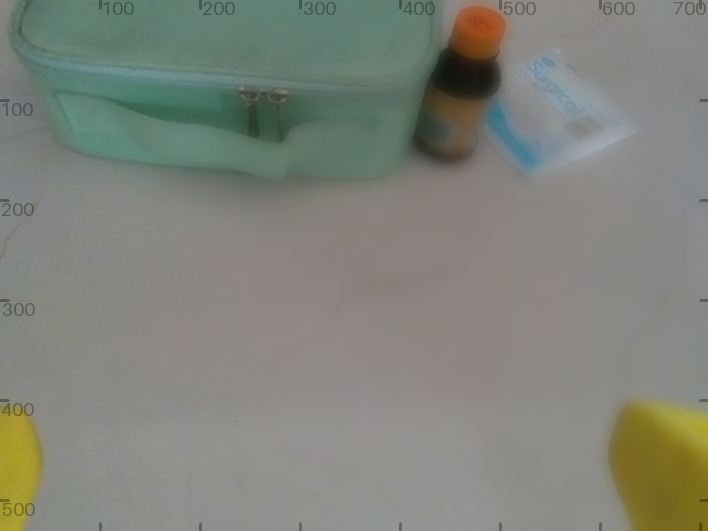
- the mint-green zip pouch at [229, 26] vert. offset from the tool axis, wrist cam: up by 3 centimetres
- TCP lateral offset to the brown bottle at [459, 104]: right by 8 centimetres
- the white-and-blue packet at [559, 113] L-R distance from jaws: right by 17 centimetres
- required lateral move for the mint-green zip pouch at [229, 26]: left
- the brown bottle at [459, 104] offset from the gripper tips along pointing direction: 27 centimetres
